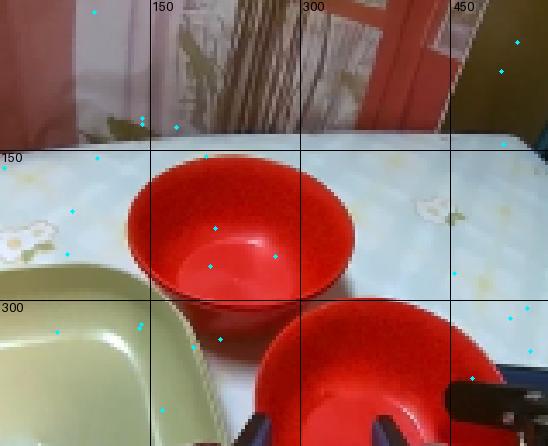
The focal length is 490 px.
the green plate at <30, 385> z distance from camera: 201 millimeters
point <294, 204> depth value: 287 millimeters
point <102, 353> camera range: 218 millimeters
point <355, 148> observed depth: 438 millimeters
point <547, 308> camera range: 312 millimeters
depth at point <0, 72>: 386 millimeters
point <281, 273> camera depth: 286 millimeters
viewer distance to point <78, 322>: 220 millimeters
